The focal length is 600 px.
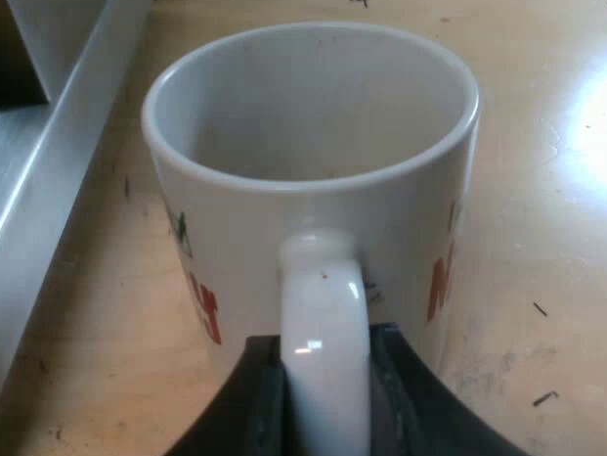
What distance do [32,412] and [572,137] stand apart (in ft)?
0.862

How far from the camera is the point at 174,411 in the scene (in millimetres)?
201

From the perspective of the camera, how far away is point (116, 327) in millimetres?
225

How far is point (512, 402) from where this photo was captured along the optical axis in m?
0.198

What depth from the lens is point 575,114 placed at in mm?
306

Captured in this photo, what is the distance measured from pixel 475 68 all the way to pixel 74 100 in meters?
0.213

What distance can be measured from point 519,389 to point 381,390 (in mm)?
132

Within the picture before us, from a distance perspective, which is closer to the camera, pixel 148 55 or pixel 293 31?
pixel 293 31

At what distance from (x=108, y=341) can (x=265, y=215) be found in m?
0.122

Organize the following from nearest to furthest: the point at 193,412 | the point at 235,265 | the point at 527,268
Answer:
the point at 235,265
the point at 193,412
the point at 527,268

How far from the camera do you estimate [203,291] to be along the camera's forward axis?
0.156 meters

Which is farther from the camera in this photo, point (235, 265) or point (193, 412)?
point (193, 412)

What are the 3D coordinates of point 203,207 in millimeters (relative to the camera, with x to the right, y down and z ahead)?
(-22, -4, 133)

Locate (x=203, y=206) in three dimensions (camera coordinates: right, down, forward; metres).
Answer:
(-0.022, -0.005, 0.133)

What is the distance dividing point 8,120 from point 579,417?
0.738 feet

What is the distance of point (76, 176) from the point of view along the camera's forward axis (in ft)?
0.801

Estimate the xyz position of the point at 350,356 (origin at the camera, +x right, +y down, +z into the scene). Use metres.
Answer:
(0.008, 0.022, 0.100)

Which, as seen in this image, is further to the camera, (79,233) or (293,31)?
(79,233)

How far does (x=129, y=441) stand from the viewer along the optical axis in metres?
0.194

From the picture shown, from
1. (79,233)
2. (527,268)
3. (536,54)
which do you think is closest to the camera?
(527,268)

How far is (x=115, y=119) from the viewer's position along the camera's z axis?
31.4 centimetres

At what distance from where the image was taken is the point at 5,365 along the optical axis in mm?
190

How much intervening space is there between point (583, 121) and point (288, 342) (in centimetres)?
25.6
